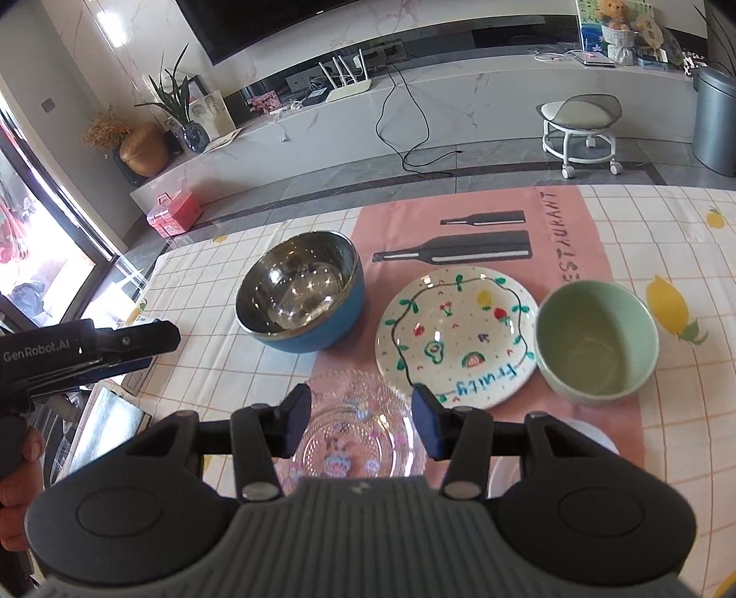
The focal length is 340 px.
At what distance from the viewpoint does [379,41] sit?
1.155m

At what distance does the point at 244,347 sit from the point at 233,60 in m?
1.645

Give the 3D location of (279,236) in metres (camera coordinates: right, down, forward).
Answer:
(-0.128, -0.114, 0.520)

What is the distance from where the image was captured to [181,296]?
1.772 feet

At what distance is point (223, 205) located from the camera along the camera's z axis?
5.568 ft

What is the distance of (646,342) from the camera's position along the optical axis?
19.9 centimetres

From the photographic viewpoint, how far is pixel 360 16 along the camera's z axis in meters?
1.068

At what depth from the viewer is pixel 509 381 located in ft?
0.856

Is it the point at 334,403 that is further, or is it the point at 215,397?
the point at 215,397

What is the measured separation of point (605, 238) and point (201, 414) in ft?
1.672

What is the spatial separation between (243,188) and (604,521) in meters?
1.902

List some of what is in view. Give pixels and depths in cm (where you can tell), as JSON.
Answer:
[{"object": "green bowl", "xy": [598, 340], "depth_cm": 23.8}, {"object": "painted fruit plate", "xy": [456, 335], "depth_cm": 31.5}, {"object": "clear glass plate", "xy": [354, 437]}]

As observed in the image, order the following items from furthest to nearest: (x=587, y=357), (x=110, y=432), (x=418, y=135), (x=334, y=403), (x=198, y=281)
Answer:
(x=418, y=135) > (x=198, y=281) > (x=110, y=432) > (x=334, y=403) > (x=587, y=357)

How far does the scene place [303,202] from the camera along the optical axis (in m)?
1.392

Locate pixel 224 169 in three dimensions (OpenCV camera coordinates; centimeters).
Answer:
(-72.0, -73.0, 159.7)

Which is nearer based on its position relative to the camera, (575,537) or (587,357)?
(575,537)

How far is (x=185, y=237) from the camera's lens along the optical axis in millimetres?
1673

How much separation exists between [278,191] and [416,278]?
135.3cm
